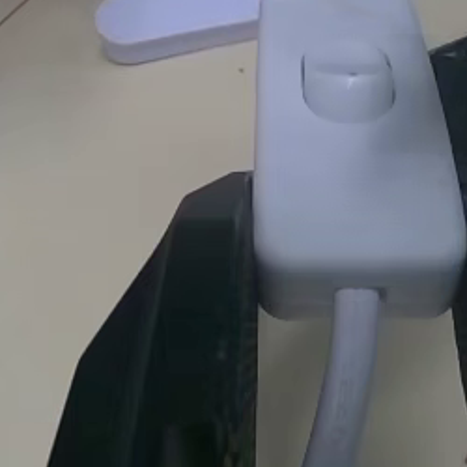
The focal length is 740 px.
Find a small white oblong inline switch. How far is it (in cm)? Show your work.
Position in the image: (348, 84)
Edges: (303, 81), (393, 81)
Apparent size = 393 - 303 = 90 px
Real size ~ 1.1 cm
Depth = focal length * real size / apparent size = 740 * 1.1 / 90 = 9.0 cm
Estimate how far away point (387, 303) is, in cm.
8.6
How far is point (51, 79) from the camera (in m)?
0.29
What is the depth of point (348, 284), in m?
0.08
